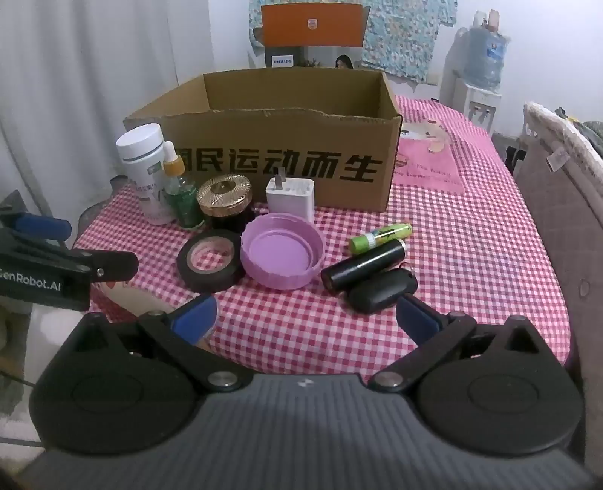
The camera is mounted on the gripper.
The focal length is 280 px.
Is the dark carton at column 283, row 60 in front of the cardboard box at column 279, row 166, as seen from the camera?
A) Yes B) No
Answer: B
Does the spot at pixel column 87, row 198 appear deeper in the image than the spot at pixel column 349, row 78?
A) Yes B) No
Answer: A
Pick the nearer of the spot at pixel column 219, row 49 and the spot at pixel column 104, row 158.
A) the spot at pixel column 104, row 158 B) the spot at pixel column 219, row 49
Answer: A
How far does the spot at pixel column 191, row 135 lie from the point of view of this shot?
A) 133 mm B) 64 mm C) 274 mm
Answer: C
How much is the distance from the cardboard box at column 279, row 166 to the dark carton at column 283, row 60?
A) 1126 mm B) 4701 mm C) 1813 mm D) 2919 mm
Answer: A
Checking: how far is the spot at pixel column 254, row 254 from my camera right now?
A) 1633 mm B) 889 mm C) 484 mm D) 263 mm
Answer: D
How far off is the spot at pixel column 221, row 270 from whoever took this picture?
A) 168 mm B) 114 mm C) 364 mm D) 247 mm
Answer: D
